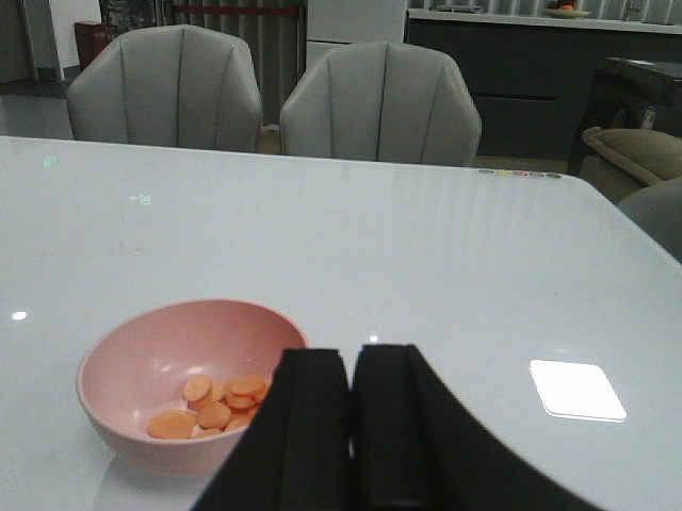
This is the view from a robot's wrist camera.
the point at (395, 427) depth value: 90 mm
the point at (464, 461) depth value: 75 mm
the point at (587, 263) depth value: 595 mm
